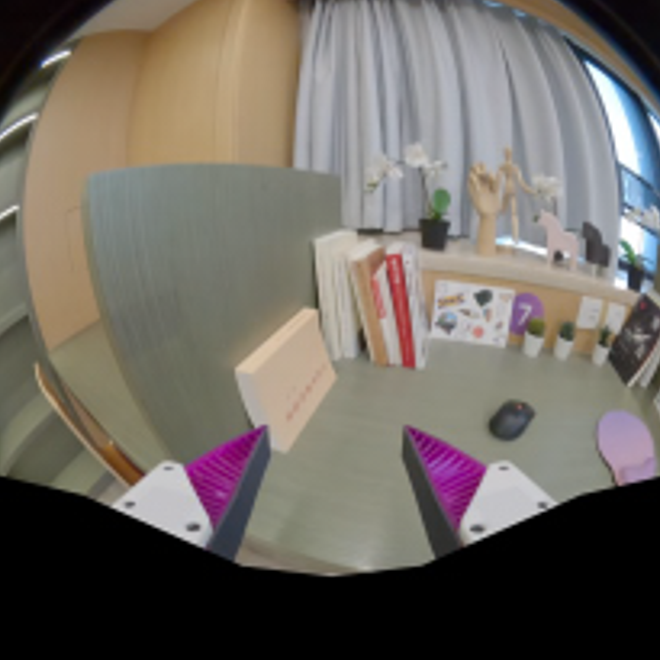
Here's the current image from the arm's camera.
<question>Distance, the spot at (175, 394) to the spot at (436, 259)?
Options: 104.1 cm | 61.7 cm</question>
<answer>61.7 cm</answer>
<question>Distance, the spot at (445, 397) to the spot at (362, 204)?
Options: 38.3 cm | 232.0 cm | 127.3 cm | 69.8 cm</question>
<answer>69.8 cm</answer>
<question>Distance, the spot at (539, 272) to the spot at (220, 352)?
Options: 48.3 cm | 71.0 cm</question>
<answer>71.0 cm</answer>
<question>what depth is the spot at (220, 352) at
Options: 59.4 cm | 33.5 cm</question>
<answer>33.5 cm</answer>
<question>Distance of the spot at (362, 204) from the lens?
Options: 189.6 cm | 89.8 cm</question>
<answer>89.8 cm</answer>
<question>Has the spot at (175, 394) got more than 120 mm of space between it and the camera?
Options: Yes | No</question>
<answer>Yes</answer>
